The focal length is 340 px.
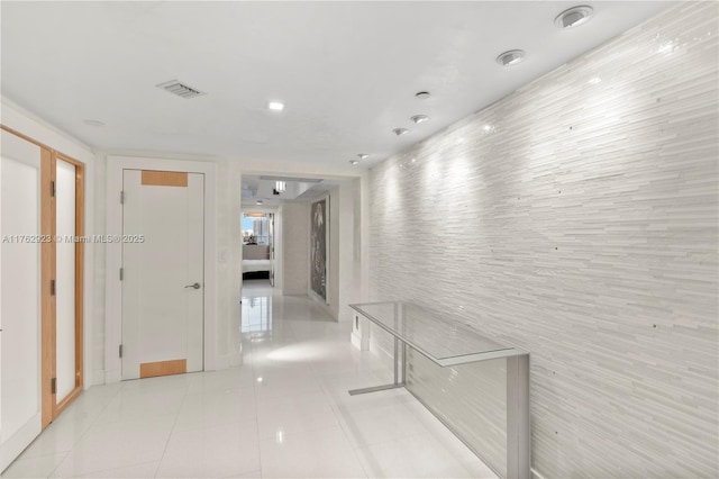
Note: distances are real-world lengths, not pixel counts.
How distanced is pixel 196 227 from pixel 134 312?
3.70 feet

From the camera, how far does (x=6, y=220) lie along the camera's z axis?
2320 mm

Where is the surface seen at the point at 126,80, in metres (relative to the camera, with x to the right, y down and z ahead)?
(-1.38, -0.94, 2.00)

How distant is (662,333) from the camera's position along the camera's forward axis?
142cm

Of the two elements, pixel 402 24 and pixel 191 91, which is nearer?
pixel 402 24

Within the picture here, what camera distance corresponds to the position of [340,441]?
8.49 feet

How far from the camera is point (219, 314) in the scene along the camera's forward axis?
4.04 metres

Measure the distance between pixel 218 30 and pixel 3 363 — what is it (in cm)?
261

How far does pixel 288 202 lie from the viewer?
9398mm

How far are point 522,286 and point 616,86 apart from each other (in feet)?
3.79

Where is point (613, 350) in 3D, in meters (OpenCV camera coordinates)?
(1.21, 0.53, 1.61)

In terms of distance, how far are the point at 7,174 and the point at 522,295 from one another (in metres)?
3.55

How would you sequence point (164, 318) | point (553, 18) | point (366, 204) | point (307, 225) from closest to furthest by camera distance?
point (553, 18)
point (164, 318)
point (366, 204)
point (307, 225)

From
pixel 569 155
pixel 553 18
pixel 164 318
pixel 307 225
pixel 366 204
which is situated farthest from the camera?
pixel 307 225

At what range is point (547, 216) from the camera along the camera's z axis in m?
1.95

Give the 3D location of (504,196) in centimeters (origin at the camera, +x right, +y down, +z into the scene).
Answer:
(97, -29, 226)

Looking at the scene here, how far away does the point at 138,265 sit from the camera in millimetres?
3758

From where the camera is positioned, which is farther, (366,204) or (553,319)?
(366,204)

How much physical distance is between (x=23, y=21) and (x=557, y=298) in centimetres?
287

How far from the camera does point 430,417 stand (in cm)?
296

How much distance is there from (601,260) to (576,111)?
783mm

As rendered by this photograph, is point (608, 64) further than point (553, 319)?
No

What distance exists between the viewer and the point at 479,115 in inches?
98.8
